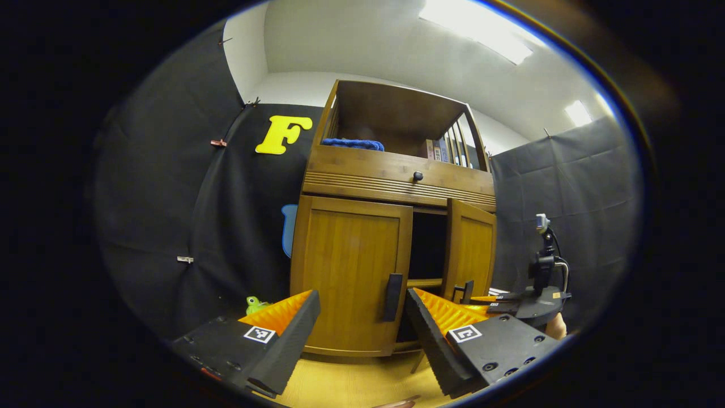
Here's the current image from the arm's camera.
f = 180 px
Find the depth of the shoe cabinet at (396, 169).
Answer:
45.6 cm
How far back from the lens is the green toy at (256, 305)?
Answer:
42.9 cm
What's the depth of the spot at pixel (372, 344) in this frame?
Answer:
36.6 cm
Report the point-to-point distance between the shoe cabinet at (396, 169) and the green toy at (256, 305).
Answer:
63.5 cm
does the spot at pixel (488, 111) exceed 400 cm in distance from the camera
Reply YES or NO.
Answer:
NO
